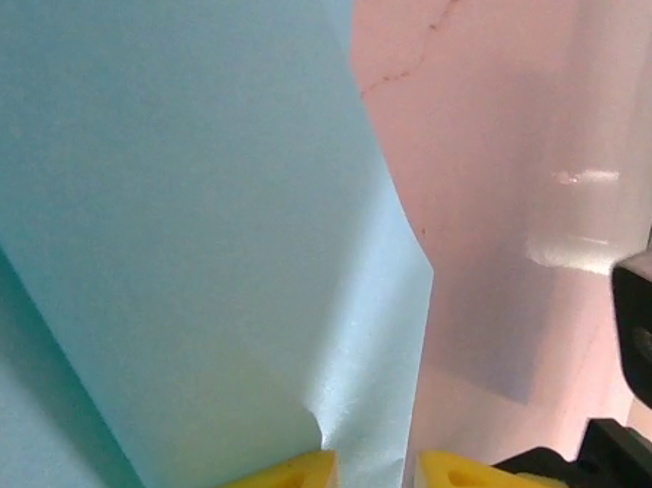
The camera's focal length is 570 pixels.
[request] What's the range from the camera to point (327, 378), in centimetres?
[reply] 9.6 centimetres.
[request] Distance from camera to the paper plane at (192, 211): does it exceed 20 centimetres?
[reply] No.
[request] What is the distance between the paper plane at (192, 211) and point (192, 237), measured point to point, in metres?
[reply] 0.003 metres.
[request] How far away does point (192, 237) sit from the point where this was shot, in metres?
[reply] 0.073 metres.
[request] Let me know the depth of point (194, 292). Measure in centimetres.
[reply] 7.4 centimetres.
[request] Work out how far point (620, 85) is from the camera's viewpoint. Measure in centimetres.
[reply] 24.8 centimetres.
